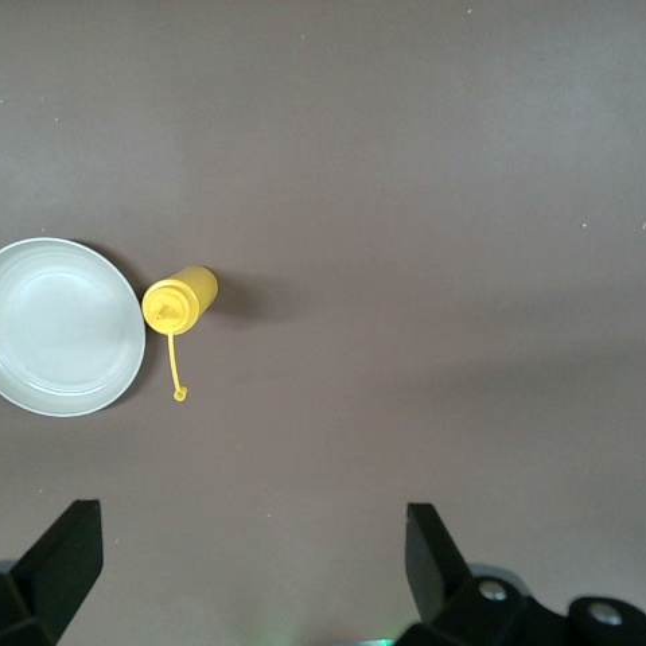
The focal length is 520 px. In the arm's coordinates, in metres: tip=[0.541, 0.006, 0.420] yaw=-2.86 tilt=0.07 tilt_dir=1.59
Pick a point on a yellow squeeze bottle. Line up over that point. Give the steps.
Yellow squeeze bottle: at (181, 302)
Spot straight below the gripper: (285, 310)
Offset right in the image ≈ -0.080 m
Offset up in the image ≈ 0.032 m
Image right, in the arm's axes = (cos(yaw), sin(yaw)) = (cos(-2.86), sin(-2.86)) = (-0.961, -0.278)
Image up, in the arm's axes = (-sin(yaw), cos(yaw)) = (0.278, -0.961)
Move = offset right * image right + offset up * image up = -0.080 * (-0.961, -0.278) + 0.032 * (0.278, -0.961) = (0.086, -0.009) m
Goal = tip + move = (0.541, 0.006) + (0.086, -0.009) = (0.627, -0.003) m
Distance to move = sqrt(0.086^2 + (-0.009)^2) = 0.086 m
Lined up before moving (within 0.02 m)? 0.086 >= 0.02, so no
